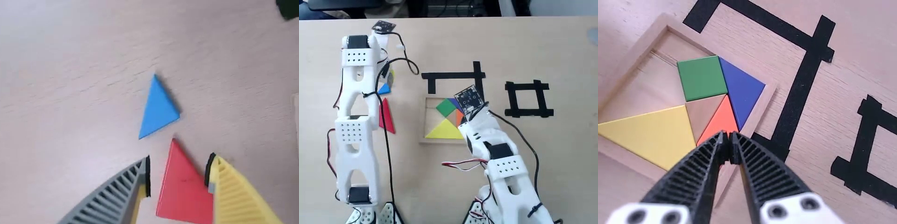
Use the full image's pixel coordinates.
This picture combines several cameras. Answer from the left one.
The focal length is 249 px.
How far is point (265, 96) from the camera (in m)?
0.170
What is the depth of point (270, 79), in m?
0.166
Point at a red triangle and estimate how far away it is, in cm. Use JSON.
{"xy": [185, 185], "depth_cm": 19.3}
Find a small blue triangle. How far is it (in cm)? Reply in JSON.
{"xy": [157, 109], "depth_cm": 17.5}
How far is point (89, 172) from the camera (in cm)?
19.9
